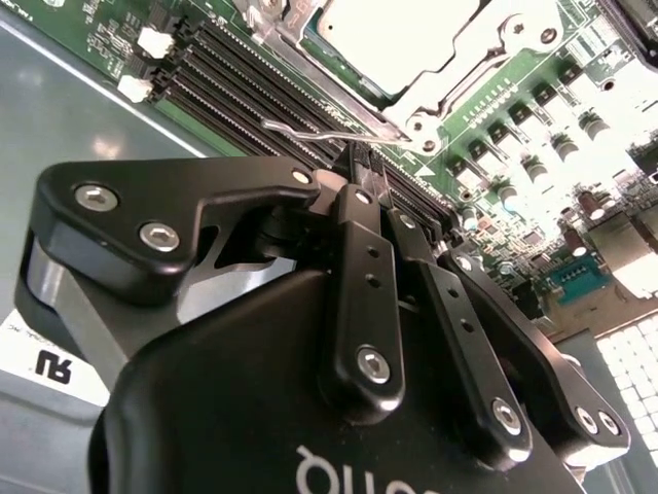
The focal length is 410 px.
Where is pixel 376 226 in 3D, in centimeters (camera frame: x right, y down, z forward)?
(1.4, -0.5, 11.8)

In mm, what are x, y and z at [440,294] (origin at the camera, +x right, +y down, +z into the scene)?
(27, 12, 98)

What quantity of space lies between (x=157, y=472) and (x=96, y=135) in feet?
0.460

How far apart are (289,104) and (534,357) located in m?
0.127

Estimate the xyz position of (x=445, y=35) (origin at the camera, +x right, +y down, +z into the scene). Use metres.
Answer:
(0.041, -0.073, 0.140)

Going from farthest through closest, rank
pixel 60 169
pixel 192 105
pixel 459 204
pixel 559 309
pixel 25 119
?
1. pixel 559 309
2. pixel 459 204
3. pixel 192 105
4. pixel 25 119
5. pixel 60 169

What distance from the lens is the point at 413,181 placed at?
188mm

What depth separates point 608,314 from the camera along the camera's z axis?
0.194 m

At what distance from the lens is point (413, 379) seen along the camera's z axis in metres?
0.081

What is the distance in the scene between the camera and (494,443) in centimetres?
6.9

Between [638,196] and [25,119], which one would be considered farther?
[638,196]

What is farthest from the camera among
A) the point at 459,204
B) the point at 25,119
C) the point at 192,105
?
the point at 459,204

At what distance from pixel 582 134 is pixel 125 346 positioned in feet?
0.596

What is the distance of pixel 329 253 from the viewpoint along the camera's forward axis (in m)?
0.106

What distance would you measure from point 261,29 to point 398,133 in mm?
67

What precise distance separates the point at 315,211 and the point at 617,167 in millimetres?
143

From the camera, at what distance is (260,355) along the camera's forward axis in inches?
2.69

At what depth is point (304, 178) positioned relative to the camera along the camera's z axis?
0.120m

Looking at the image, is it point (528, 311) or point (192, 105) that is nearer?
point (192, 105)

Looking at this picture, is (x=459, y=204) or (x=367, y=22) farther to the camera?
(x=459, y=204)

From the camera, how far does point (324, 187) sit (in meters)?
0.130

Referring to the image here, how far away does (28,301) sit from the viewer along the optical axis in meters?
0.080

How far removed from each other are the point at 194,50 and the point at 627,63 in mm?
160
